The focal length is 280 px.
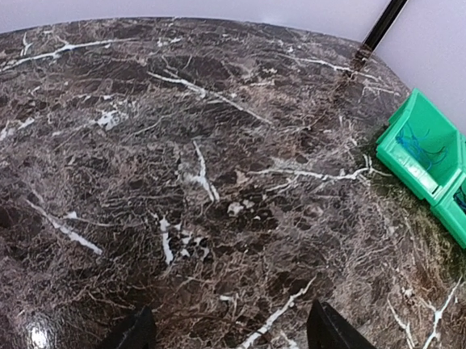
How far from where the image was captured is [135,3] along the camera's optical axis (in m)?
0.41

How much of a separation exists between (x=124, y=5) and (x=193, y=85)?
0.24m

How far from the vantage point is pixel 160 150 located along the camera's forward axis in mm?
265

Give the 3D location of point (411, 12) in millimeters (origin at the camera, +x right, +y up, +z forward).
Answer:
(517, 463, 588)

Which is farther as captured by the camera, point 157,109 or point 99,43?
point 99,43

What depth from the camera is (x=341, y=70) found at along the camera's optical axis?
19.73 inches

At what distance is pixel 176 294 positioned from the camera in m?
0.20

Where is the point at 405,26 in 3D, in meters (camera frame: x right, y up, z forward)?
(0.505, 0.430, 0.621)

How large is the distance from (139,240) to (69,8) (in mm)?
417

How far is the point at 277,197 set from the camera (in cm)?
27.5

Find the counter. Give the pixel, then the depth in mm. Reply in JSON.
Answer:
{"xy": [217, 139], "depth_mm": 294}

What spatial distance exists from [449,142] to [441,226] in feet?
0.48

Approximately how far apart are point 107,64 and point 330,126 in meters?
0.31

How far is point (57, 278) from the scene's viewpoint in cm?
17.0

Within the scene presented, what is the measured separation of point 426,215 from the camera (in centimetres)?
33.9

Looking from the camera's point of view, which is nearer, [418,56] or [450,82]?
[450,82]

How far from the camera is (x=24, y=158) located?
0.693 feet

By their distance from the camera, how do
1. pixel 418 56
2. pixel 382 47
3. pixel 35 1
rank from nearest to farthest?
pixel 35 1 → pixel 418 56 → pixel 382 47
